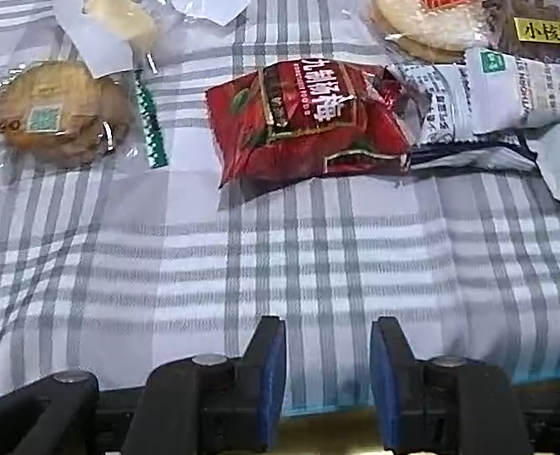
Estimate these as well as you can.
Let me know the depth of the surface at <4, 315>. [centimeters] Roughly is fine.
~22 cm.
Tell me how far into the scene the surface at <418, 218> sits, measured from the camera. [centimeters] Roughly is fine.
~24 cm.
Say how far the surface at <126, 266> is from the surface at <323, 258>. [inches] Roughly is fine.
~3 in.
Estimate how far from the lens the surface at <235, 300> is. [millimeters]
~225 mm.
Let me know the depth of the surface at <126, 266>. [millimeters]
~234 mm.
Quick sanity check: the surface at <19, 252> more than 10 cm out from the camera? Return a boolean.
True
